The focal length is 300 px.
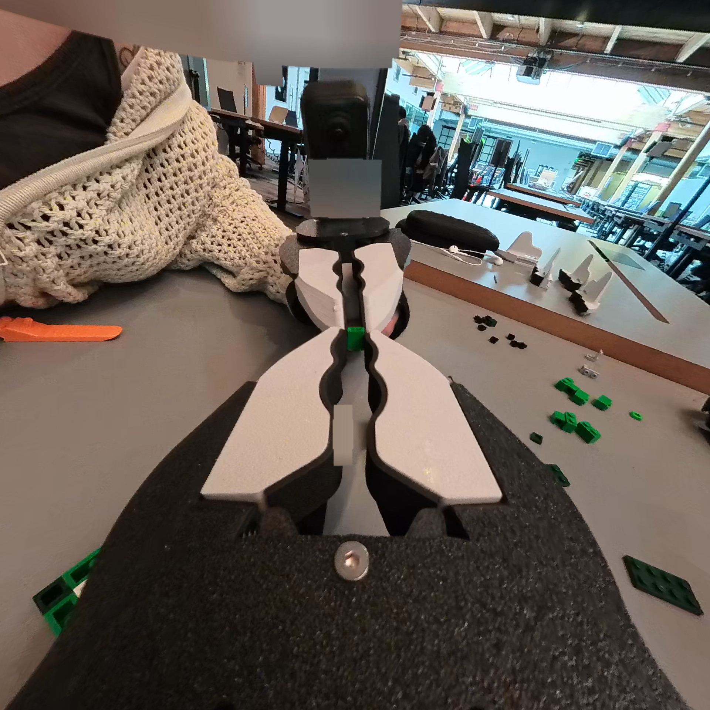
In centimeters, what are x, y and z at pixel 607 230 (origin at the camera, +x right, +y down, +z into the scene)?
(418.6, -205.8, 494.0)

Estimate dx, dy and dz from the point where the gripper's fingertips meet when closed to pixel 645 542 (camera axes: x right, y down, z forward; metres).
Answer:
(0.178, 0.125, 0.040)

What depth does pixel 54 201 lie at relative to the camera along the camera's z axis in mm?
175

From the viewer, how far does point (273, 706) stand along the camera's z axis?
36mm

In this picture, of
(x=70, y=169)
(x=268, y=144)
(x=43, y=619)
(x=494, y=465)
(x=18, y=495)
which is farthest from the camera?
(x=268, y=144)

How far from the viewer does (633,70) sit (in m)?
4.86

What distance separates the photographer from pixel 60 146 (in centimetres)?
18.6

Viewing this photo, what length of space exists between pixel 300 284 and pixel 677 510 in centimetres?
29.8

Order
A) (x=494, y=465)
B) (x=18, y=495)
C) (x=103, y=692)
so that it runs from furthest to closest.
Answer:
(x=18, y=495), (x=494, y=465), (x=103, y=692)

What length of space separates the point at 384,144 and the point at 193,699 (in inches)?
55.03

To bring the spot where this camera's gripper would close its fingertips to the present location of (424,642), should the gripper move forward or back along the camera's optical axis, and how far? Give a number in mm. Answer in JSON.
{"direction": "back", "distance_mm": 102}

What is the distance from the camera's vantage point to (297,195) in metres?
3.85

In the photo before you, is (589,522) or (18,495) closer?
(18,495)

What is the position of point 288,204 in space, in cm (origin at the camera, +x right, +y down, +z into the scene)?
(-79.4, -180.3, 356.4)

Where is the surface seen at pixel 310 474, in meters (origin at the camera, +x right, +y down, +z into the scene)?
(-0.010, 0.027, 0.067)

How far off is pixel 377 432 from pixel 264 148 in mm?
5267

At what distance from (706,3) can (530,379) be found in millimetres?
5586

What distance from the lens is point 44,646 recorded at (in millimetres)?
103

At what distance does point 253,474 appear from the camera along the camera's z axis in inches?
2.63

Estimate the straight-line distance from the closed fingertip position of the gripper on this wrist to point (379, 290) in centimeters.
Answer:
3.0

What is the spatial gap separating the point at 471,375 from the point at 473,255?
1.164ft

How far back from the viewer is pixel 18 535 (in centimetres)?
12.5

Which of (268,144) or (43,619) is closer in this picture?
(43,619)

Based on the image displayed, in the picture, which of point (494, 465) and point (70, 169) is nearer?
point (494, 465)

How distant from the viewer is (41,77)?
174 millimetres

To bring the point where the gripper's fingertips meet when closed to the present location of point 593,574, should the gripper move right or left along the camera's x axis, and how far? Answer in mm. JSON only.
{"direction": "right", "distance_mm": 41}
